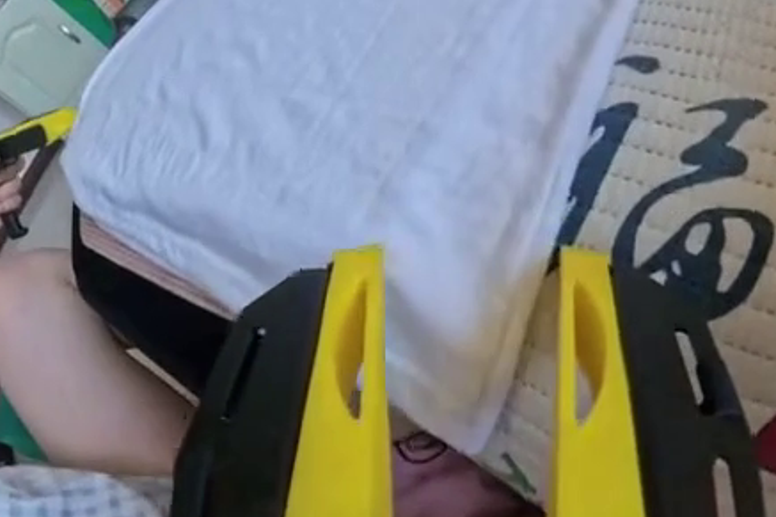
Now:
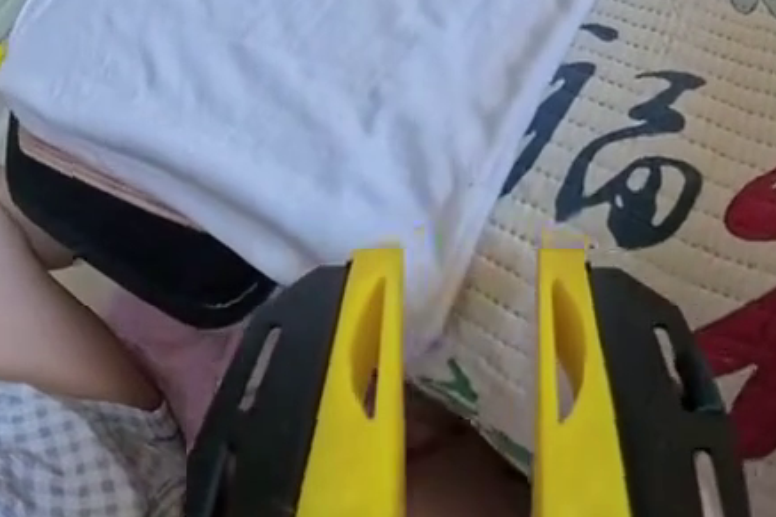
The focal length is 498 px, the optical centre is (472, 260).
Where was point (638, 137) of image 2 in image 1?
[694, 186]
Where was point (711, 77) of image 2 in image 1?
[773, 99]
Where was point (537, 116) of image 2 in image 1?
[578, 173]
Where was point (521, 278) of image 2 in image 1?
hidden
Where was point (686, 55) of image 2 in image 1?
[741, 77]
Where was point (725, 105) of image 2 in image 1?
out of view
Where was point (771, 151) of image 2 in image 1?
out of view
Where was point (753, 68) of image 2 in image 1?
out of view
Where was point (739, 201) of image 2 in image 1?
out of view
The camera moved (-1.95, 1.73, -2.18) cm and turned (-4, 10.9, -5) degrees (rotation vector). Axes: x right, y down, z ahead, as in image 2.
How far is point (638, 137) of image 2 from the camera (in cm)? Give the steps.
Match in image 1: (694, 186)
Lens distortion: too large to triangulate
Estimated depth ≈ 18.7 cm
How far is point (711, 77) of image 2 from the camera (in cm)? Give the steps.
Match in image 1: (773, 99)
Lens distortion: too large to triangulate
Estimated depth ≈ 19.2 cm
